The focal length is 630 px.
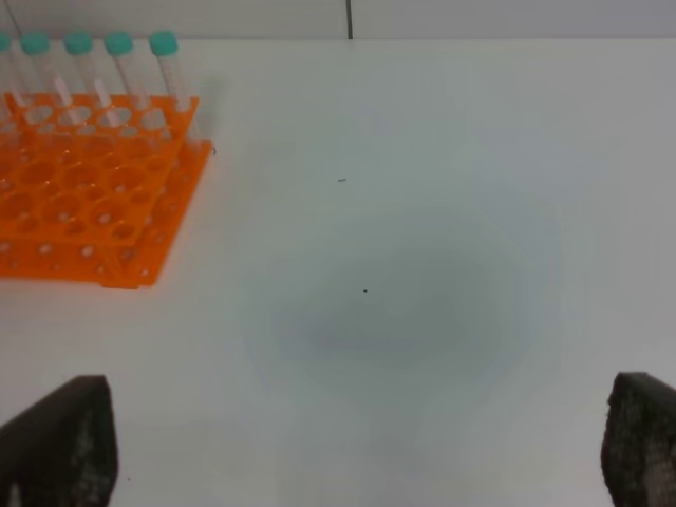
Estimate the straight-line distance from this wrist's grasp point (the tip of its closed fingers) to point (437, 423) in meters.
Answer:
0.295

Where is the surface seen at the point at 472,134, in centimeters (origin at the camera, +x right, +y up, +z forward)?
(12.3, 11.0, 57.3)

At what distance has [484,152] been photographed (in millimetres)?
558

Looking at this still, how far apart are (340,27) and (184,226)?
29.5 centimetres

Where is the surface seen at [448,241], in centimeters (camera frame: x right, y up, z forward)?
(8.8, 1.3, 49.5)

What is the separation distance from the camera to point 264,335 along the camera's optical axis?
17.75 inches

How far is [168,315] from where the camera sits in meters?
0.467

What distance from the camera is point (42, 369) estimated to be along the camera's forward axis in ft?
1.461

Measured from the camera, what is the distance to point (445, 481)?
37.7 cm

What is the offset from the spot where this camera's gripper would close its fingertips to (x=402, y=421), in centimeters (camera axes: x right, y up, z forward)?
(3.8, -7.3, 28.2)

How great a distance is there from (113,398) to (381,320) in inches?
7.44

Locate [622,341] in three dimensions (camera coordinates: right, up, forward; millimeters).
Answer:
(191, -56, 428)

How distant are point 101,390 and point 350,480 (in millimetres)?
294

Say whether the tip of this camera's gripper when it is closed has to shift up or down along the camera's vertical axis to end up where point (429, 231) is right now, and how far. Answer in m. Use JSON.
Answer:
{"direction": "up", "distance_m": 0.051}

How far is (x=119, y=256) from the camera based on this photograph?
18.67 inches

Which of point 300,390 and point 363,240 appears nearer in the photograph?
point 300,390

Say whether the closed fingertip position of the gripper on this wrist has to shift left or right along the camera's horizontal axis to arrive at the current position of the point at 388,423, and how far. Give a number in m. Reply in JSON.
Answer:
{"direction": "right", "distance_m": 0.028}

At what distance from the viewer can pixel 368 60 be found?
0.659m

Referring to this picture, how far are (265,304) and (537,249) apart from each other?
0.684 feet

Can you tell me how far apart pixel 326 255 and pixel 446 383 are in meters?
0.139

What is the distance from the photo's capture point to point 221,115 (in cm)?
61.6

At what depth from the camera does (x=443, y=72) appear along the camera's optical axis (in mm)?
637

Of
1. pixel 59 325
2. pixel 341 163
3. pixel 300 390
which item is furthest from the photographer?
pixel 341 163

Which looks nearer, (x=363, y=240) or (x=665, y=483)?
(x=665, y=483)

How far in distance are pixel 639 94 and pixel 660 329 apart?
26.2 cm

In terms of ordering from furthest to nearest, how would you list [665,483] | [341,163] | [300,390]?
[341,163]
[300,390]
[665,483]
